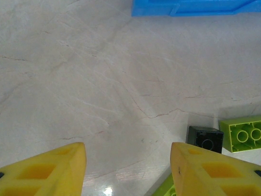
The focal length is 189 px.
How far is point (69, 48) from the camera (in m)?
0.214
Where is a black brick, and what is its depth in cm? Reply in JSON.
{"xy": [205, 138], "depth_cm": 20.1}
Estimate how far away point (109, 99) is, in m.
0.217
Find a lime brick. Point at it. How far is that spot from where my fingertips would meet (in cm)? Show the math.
Where the fingertips would meet: at (127, 152), depth ≈ 9.3 cm
Lime brick: at (251, 132), depth ≈ 20.5 cm
Forward = object depth − fingertip depth = 20.5 − 9.3 = 11.2 cm
Right of the fingertips ≈ 13.7 cm
Down from the fingertips ≈ 2.1 cm
Distance = √(forward² + right² + down²) = √(11.2² + 13.7² + 2.1²) = 17.8 cm
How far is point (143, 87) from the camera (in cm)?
22.0
